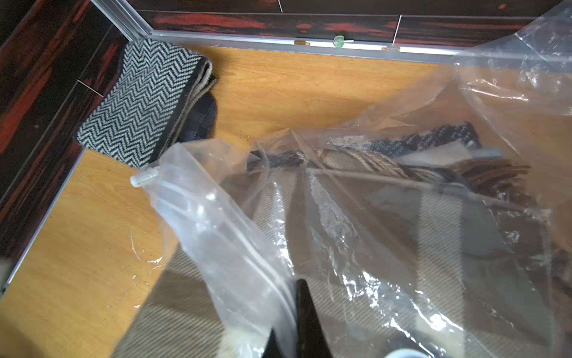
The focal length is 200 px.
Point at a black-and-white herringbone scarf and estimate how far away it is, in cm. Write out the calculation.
Position in the image: (132, 127)
Endpoints: (116, 159), (180, 47)
Size in the image = sqrt((180 - 116)^2 + (159 - 47)^2) = 129 px
Physical size ≈ 22.9 cm
Depth = focal length * physical size / size in the image = 200 * 22.9 / 129 = 35.5 cm
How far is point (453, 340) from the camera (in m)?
0.138
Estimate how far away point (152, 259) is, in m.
0.354
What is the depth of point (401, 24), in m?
0.354
